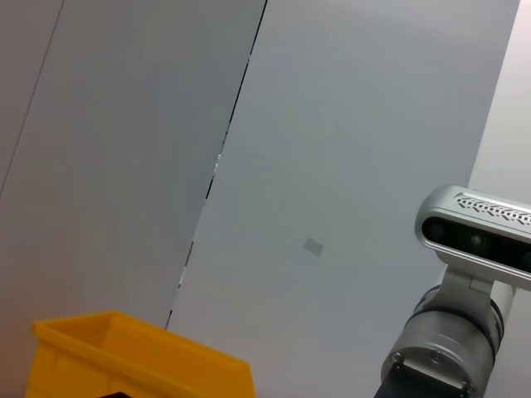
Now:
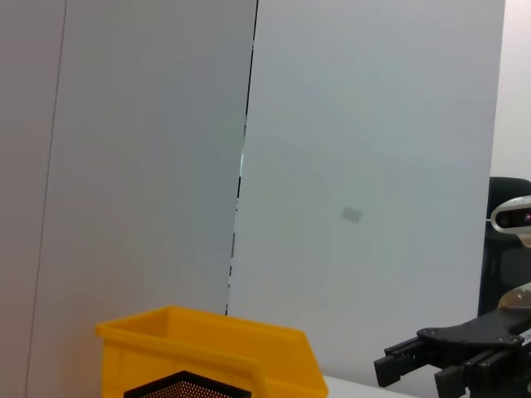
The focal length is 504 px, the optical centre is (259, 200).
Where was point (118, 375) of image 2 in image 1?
[46, 380]
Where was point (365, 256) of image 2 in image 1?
[319, 290]
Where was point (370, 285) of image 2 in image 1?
[318, 320]
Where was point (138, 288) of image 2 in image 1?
[83, 286]
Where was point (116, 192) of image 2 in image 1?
[81, 183]
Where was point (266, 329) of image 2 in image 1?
[211, 354]
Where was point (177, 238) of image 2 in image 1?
[135, 239]
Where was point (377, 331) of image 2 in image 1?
[316, 367]
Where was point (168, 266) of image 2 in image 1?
[118, 267]
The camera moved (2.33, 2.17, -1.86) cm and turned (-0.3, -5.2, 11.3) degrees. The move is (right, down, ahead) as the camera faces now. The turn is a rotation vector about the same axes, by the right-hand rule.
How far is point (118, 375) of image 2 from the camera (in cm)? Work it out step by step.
In image 1: (46, 380)
Lens distortion: small
Corrected for the turn = (46, 380) rotated by (0.3, 5.2, -11.3) degrees = (135, 404)
Shift in y = 404 − 375 = 29 px
Pixels from centre = 404 − 200 = 204 px
Depth = (focal length × move down − pixels from centre × move ahead) / shift = (504 × 2.17 − 204 × (-1.86)) / 29 = (1093.68 − (-379.44)) / 29 = 1473.12 / 29 = 50.8 cm
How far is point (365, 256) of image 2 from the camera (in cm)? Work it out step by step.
In image 1: (319, 290)
Lens distortion: small
Corrected for the turn = (319, 290) rotated by (0.3, 5.2, -11.3) degrees = (382, 271)
Shift in x = 382 − 365 = 17 px
Pixels from centre = 382 − 259 = 123 px
Depth = (focal length × move right − pixels from centre × move ahead) / shift = (504 × 2.33 − 123 × (-1.86)) / 17 = (1174.32 − (-228.78)) / 17 = 1403.1 / 17 = 82.5 cm
